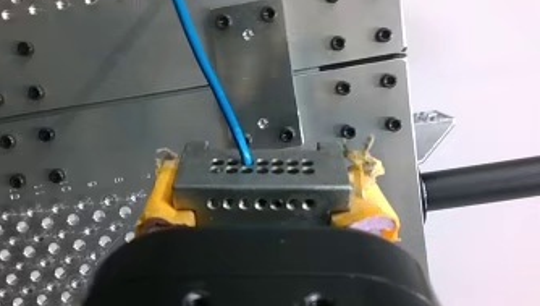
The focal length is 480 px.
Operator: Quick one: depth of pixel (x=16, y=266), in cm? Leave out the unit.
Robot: 37.0
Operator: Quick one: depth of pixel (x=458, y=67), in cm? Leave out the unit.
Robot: 35.1
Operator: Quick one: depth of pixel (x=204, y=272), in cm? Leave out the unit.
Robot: 7.8
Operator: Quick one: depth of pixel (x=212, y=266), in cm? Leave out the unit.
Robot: 8.0
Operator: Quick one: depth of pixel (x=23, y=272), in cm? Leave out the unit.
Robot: 37.1
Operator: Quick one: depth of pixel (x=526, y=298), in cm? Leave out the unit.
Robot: 39.1
